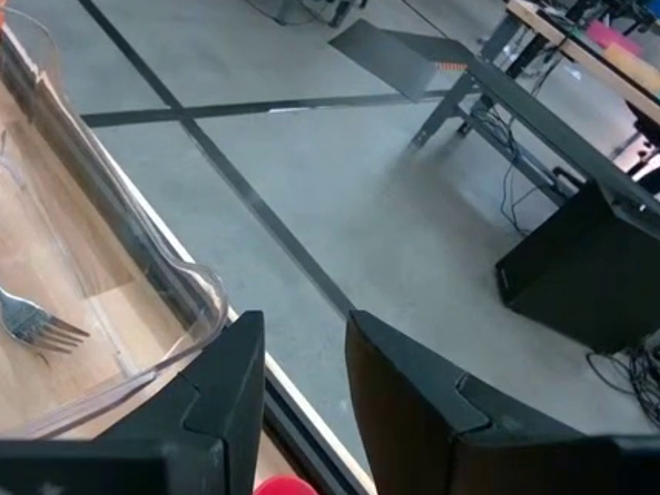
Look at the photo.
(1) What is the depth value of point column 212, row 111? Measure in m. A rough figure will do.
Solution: 2.0m.
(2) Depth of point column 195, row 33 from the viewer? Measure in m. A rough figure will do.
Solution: 2.4m.
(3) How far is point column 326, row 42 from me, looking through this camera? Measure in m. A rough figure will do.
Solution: 3.2m.
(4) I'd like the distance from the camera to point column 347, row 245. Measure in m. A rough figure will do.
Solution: 1.9m.
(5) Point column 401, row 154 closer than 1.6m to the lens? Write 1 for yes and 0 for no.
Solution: 0
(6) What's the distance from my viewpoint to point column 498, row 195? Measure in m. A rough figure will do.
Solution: 2.9m.
